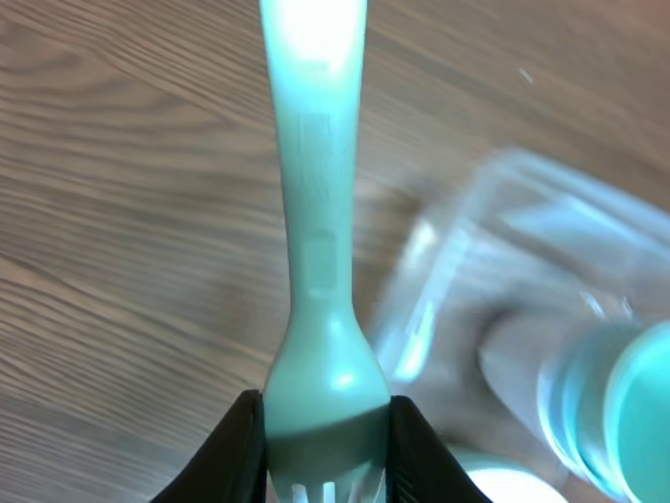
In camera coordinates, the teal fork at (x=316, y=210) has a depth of 7.8 cm.
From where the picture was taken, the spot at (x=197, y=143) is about 26.7 cm away.
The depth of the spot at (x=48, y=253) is 25.4 cm.
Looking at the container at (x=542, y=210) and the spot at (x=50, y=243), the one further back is the container at (x=542, y=210).
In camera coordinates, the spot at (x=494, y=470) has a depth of 24.0 cm.
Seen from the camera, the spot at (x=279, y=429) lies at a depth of 8.4 cm.
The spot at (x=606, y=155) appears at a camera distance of 30.9 cm.
